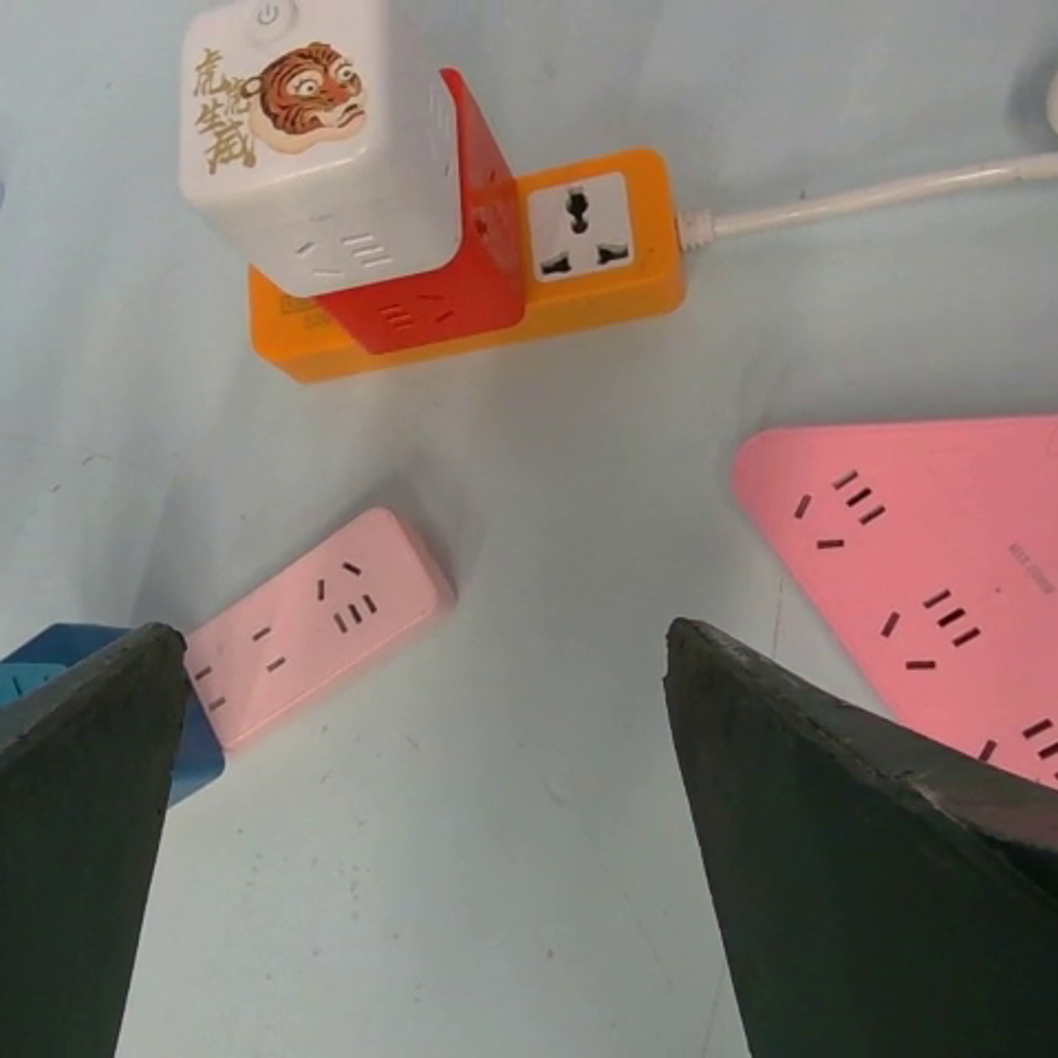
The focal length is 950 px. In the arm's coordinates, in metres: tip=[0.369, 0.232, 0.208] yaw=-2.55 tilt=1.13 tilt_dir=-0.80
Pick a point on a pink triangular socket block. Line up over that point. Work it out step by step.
Pink triangular socket block: pixel (1019, 552)
Spot straight below the gripper: (627, 695)
Error right in the image ≈ 0.115 m
Error up in the image ≈ 0.035 m
Image right, in the arm's axes = (cos(yaw), sin(yaw)) = (cos(-2.55), sin(-2.55)) = (-0.830, -0.558)
Image up, in the arm's axes = (-sin(yaw), cos(yaw)) = (0.558, -0.830)
Move = error right × image right + error up × image up = 0.115 × (-0.830, -0.558) + 0.035 × (0.558, -0.830) = (-0.076, -0.093) m
Target = tip + move = (0.369, 0.232) + (-0.076, -0.093) = (0.293, 0.139) m
Length of the move = √((-0.076)² + (-0.093)²) = 0.120 m
Lined up already (within 0.02 m)? 0.120 ≥ 0.02, so no
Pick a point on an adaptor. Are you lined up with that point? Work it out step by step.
Adaptor: pixel (318, 115)
Spot straight below the gripper: (627, 695)
Error right in the image ≈ -0.038 m
Error up in the image ≈ 0.124 m
Image right, in the arm's axes = (cos(yaw), sin(yaw)) = (cos(-2.55), sin(-2.55)) = (-0.830, -0.558)
Image up, in the arm's axes = (-sin(yaw), cos(yaw)) = (0.558, -0.830)
Move = error right × image right + error up × image up = -0.038 × (-0.830, -0.558) + 0.124 × (0.558, -0.830) = (0.101, -0.082) m
Target = tip + move = (0.369, 0.232) + (0.101, -0.082) = (0.470, 0.150) m
Length of the move = √(0.101² + (-0.082)²) = 0.130 m
Lined up (within 0.02 m)? 0.130 ≥ 0.02, so no
